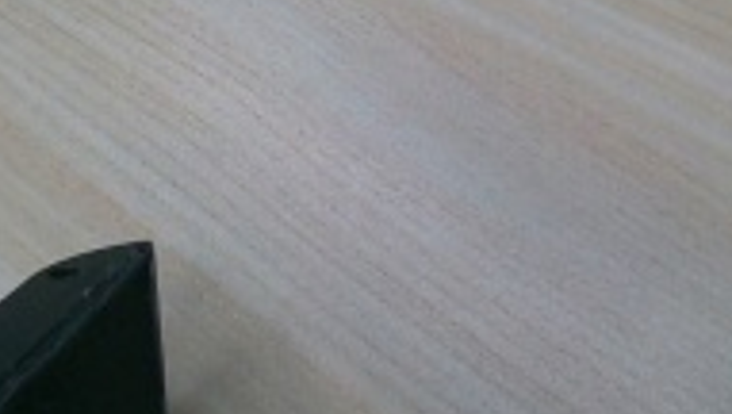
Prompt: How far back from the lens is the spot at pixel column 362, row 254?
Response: It's about 11.3 cm away.

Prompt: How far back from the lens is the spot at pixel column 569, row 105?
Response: It's about 12.2 cm away.

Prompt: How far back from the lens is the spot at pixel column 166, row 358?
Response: It's about 10.9 cm away.

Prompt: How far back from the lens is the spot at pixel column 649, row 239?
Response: It's about 11.0 cm away.

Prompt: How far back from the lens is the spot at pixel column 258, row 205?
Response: It's about 11.8 cm away.

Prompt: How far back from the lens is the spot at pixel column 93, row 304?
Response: It's about 7.4 cm away.

